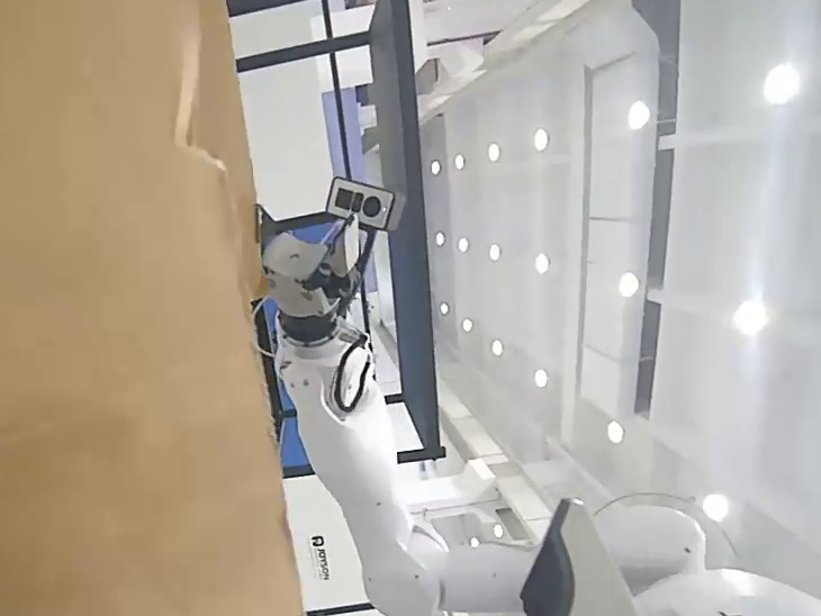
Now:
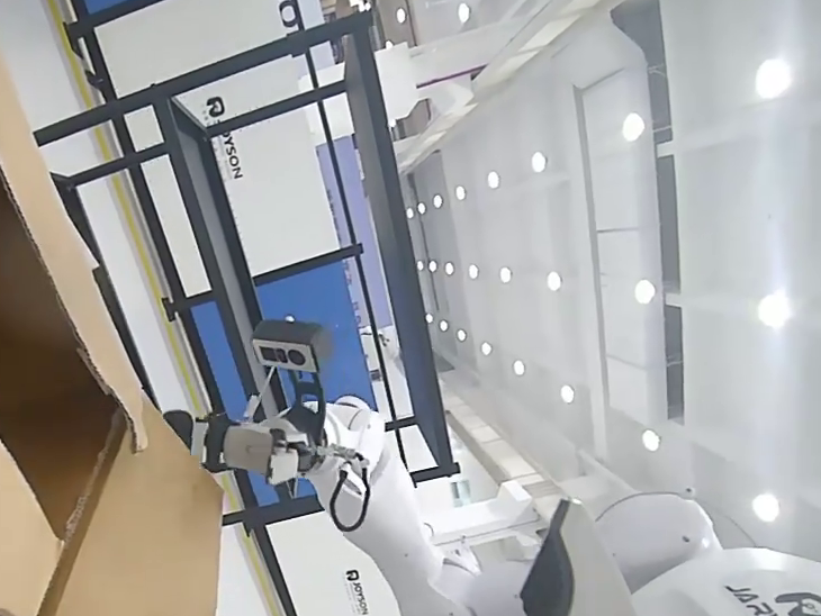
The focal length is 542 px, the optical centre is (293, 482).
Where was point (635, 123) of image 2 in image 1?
[641, 111]
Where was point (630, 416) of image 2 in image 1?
[598, 407]
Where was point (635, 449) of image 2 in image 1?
[600, 439]
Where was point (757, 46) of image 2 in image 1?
[769, 49]
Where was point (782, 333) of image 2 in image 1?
[757, 340]
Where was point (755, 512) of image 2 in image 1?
[704, 510]
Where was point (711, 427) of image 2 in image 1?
[674, 425]
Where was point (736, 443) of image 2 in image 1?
[696, 443]
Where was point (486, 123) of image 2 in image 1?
[493, 91]
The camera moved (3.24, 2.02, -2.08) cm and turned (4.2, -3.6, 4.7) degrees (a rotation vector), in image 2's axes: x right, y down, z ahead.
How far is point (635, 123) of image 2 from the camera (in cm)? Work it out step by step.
Same point in image 1: (641, 111)
Lens distortion: too large to triangulate
Depth ~ 422.5 cm
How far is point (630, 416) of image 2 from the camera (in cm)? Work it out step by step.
Same point in image 1: (598, 407)
Lens distortion: small
Corrected for the turn = (598, 407) rotated by (-4.2, 3.6, -4.7) degrees = (636, 418)
Disparity in x = 636 - 630 = 6 px, too small to triangulate
Depth ~ 503.4 cm
